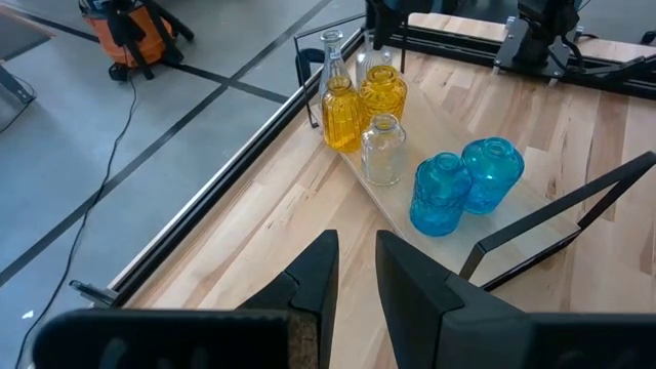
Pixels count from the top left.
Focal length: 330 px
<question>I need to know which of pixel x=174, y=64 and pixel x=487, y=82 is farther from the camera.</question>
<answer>pixel x=174, y=64</answer>
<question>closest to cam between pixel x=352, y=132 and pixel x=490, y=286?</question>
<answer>pixel x=490, y=286</answer>
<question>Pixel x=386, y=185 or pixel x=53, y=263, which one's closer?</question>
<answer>pixel x=386, y=185</answer>
